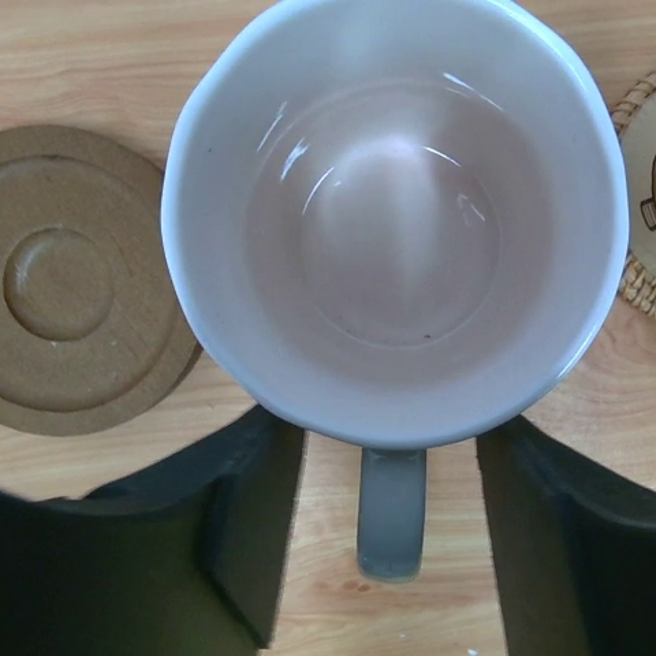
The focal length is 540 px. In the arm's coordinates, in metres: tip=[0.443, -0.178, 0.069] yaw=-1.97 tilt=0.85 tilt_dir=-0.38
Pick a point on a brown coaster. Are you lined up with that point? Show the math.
Brown coaster: pixel (70, 338)
Where the gripper would land, going straight down: (389, 399)
Error right in the image ≈ -0.118 m
Error up in the image ≈ 0.012 m
Image right, in the arm's axes = (cos(yaw), sin(yaw)) = (cos(-1.97), sin(-1.97)) = (-0.389, -0.921)
Image up, in the arm's axes = (-sin(yaw), cos(yaw)) = (0.921, -0.389)
Move = error right × image right + error up × image up = -0.118 × (-0.389, -0.921) + 0.012 × (0.921, -0.389) = (0.057, 0.104) m
Goal = tip + move = (0.443, -0.178) + (0.057, 0.104) = (0.500, -0.074) m
Distance to move = √(0.057² + 0.104²) = 0.119 m
Lined up (within 0.02 m)? 0.119 ≥ 0.02, so no
